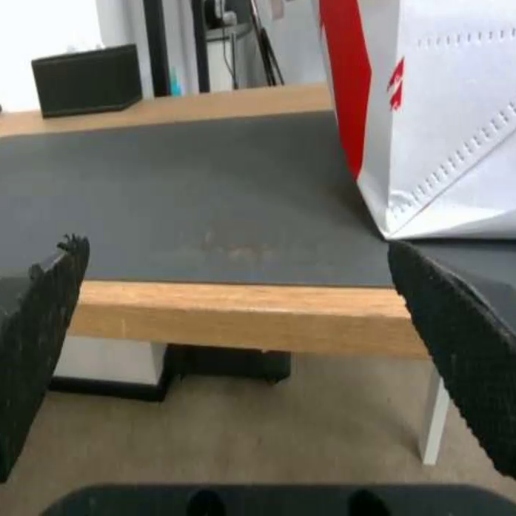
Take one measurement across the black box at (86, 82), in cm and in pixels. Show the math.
Physical size ≈ 22.7 cm
Endpoints: (37, 90), (139, 74)
Size in pixels = √((139 - 37)² + (90 - 74)²) = 103 px
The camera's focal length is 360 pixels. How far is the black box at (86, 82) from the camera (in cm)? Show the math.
Depth = focal length · physical size / size in pixels = 360 · 22.7 / 103 = 79.3 cm
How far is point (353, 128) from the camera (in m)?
0.263
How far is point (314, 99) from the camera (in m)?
0.641
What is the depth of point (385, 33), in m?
0.225
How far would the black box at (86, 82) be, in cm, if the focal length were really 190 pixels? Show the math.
Depth = focal length · physical size / size in pixels = 190 · 22.7 / 103 = 41.9 cm
